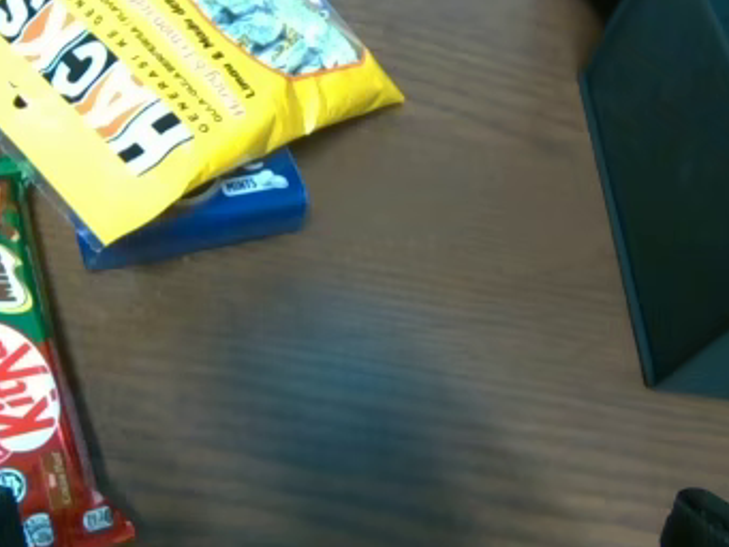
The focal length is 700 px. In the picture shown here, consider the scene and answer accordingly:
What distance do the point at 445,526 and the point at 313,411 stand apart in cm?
5.3

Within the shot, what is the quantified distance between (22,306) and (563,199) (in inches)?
8.62

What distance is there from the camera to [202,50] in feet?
0.734

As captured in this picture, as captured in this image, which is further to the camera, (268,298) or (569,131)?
(569,131)

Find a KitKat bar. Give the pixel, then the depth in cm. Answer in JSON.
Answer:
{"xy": [16, 374], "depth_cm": 18.3}

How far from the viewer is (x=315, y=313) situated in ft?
0.794

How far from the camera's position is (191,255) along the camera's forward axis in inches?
9.57

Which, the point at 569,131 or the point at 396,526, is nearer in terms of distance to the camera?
the point at 396,526

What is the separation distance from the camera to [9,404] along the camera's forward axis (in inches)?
7.01

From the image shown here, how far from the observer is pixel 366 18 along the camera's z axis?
34.8 centimetres

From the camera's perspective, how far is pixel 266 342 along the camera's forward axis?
231 millimetres

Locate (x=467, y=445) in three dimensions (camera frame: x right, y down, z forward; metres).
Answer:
(0.033, 0.056, 0.226)

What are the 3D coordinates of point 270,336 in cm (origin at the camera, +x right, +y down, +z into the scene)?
(-3.2, 2.1, 23.2)

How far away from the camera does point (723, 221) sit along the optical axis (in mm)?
234

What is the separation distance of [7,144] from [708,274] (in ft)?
0.755

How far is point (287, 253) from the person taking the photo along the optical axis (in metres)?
0.254

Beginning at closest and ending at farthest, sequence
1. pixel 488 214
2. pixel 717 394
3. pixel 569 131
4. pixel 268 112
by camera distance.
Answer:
pixel 268 112 < pixel 717 394 < pixel 488 214 < pixel 569 131

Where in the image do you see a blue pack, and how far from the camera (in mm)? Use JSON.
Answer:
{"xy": [216, 214], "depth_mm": 231}

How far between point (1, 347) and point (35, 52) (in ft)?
0.318
